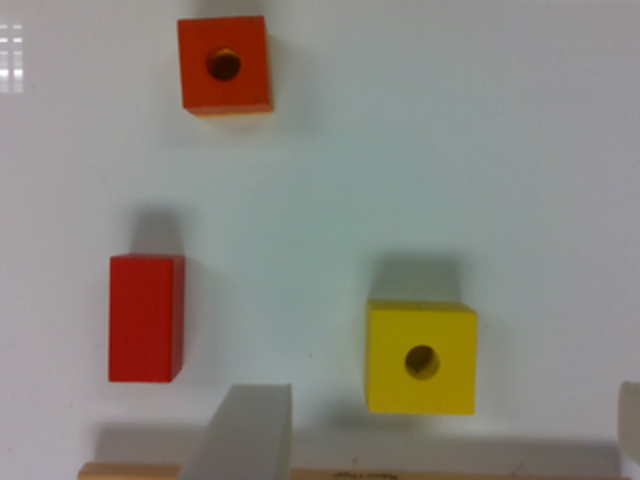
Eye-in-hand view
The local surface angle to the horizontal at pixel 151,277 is 4°.
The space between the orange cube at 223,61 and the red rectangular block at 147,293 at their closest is 6.6 centimeters.
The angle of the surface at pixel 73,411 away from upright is 90°.
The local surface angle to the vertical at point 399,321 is 86°.
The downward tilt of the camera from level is 89°.
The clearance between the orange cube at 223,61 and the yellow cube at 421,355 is 9.8 centimeters.
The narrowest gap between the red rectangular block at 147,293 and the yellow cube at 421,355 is 8.7 centimeters.
